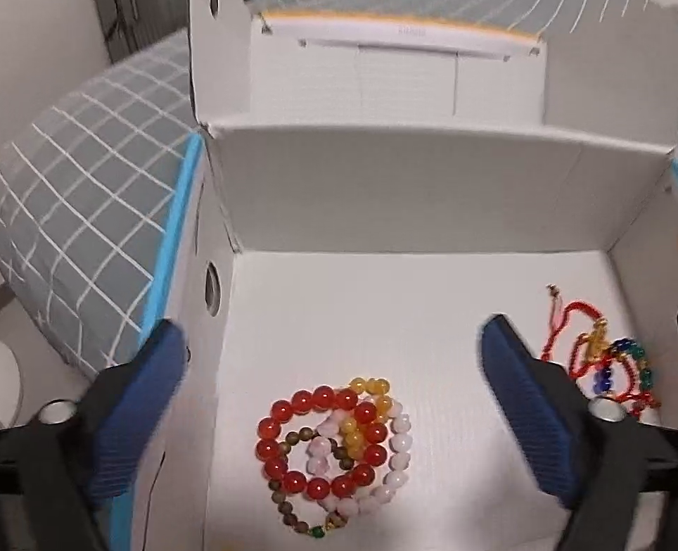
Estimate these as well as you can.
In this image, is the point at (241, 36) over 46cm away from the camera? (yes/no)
No

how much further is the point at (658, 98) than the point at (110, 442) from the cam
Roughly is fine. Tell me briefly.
Estimated 18cm.

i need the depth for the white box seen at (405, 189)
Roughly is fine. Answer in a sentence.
The camera is 27cm from the white box seen at (405, 189).

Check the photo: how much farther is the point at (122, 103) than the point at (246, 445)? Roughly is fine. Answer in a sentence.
The point at (122, 103) is farther by 17cm.

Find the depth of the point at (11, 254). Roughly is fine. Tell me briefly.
Roughly 34cm from the viewpoint.

